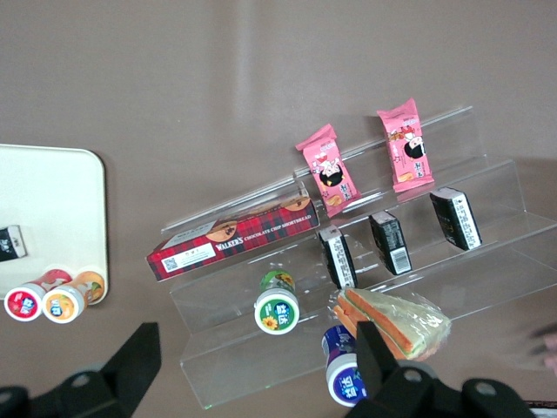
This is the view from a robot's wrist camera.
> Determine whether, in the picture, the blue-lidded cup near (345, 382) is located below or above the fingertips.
below
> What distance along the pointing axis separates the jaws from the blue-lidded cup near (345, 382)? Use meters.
0.182 meters
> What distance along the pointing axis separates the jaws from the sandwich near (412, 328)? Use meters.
0.179 meters
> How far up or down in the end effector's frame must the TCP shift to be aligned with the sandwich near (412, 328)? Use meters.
0.093 meters down
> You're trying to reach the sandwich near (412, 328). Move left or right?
right
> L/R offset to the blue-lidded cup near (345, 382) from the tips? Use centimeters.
7.5 centimeters right
